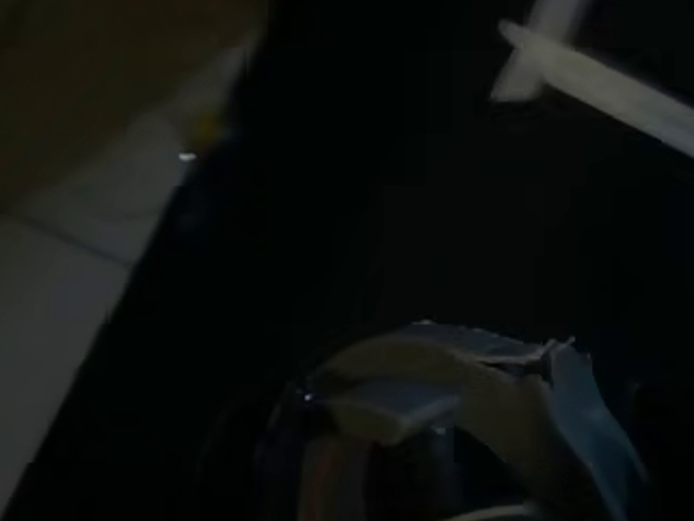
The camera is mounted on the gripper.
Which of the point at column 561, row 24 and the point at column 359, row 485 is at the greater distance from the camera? point at column 561, row 24
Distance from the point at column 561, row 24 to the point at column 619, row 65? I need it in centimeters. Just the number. 5.7
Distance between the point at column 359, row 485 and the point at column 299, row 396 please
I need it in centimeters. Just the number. 1.2
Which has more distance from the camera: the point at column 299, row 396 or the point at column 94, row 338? point at column 94, row 338
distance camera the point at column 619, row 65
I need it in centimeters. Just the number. 69.4
